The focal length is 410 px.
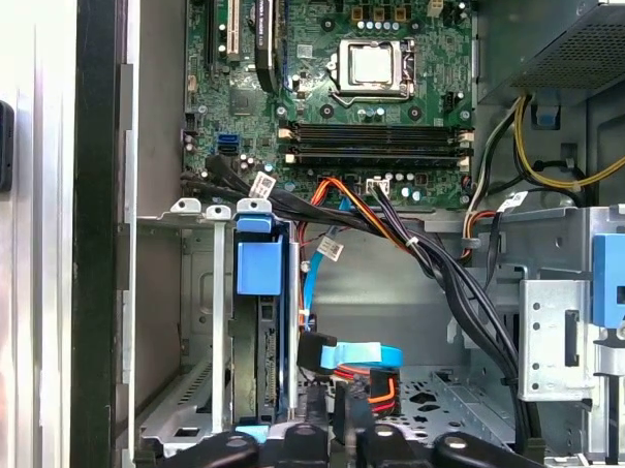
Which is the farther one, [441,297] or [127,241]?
[441,297]

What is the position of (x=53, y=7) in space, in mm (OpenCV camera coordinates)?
(-229, -200, 361)

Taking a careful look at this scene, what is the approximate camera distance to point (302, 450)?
102 millimetres

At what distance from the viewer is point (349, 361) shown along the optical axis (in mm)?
159

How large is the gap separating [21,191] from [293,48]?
27.0cm

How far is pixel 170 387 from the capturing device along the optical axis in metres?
0.291

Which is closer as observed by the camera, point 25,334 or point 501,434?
point 501,434

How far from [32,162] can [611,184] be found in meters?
0.490

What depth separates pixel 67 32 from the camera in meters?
0.361

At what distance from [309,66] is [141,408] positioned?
28.7 centimetres

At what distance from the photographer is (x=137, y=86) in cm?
19.4

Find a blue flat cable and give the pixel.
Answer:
(349, 354)

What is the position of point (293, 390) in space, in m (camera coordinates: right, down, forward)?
(-0.010, 0.081, 0.211)

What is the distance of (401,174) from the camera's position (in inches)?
13.54

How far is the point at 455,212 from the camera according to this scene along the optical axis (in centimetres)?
35.9

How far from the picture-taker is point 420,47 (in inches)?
13.84

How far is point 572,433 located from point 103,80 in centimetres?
29.5

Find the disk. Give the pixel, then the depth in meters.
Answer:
(260, 351), 0.208 meters

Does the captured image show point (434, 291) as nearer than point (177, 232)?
No
